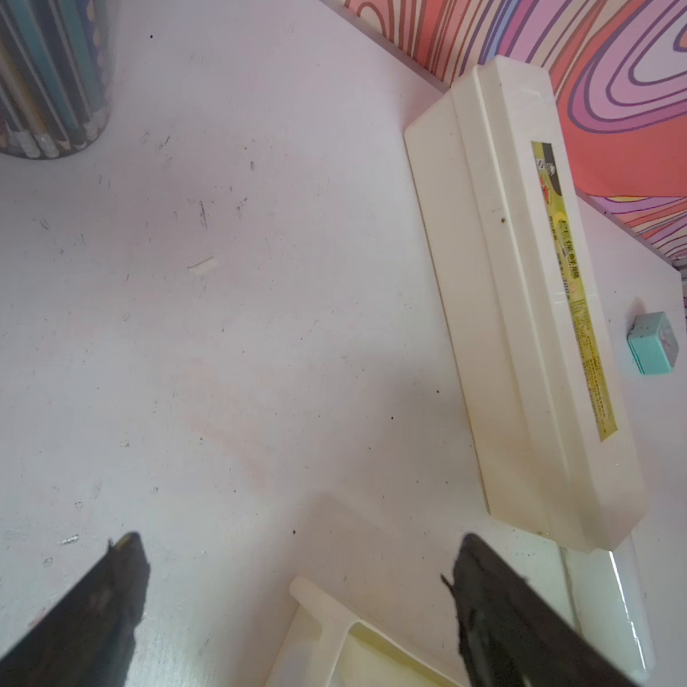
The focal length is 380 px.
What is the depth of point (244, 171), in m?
0.261
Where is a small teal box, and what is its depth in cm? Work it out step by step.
Pixel: (654, 344)
Opposite edges: (632, 352), (675, 336)
Apparent size = sqrt((675 - 632)^2 + (352 - 336)^2) = 46 px
Real size ≈ 6.0 cm
Depth = focal length * real size / apparent size = 380 * 6.0 / 46 = 49.6 cm
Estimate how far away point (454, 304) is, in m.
0.326
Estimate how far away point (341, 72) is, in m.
0.317
